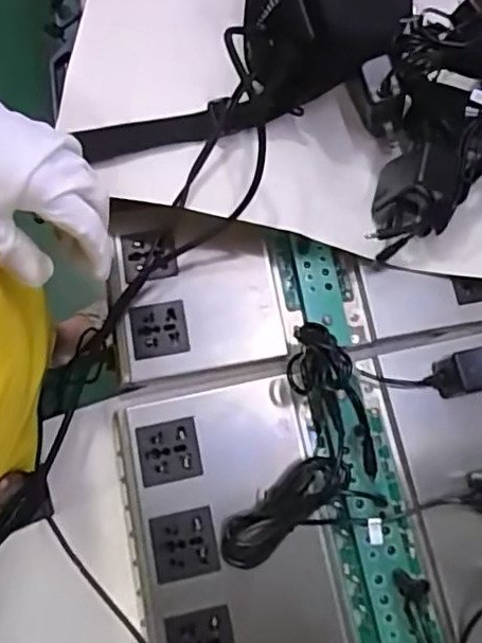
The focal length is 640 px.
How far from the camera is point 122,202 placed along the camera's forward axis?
0.47 m

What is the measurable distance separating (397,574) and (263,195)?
0.892 feet

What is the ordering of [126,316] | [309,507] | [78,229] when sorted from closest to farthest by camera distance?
[78,229] < [309,507] < [126,316]

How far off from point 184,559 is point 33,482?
0.410 feet

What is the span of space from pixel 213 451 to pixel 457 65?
1.048 feet

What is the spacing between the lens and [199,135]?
1.538 ft

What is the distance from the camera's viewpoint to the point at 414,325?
501mm

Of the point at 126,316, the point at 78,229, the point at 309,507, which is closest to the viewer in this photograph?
the point at 78,229

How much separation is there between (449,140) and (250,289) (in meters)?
0.18

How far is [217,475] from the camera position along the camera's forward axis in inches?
18.53

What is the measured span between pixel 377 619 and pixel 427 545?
0.06m

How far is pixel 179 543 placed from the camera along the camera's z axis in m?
0.46

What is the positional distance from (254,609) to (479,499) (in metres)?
0.17

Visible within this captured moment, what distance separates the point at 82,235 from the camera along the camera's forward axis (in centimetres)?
36.7

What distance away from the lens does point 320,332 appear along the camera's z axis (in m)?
0.48

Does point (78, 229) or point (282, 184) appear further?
point (282, 184)

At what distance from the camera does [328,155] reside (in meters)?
0.50

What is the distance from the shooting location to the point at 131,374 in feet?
1.62

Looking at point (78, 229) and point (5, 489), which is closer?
point (78, 229)

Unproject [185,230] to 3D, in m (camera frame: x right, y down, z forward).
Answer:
(-0.042, -0.072, 0.477)

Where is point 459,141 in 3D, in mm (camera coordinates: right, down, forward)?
(159, -134, 456)

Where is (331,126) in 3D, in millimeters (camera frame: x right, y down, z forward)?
(74, -163, 508)

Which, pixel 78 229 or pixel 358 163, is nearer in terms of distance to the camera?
pixel 78 229
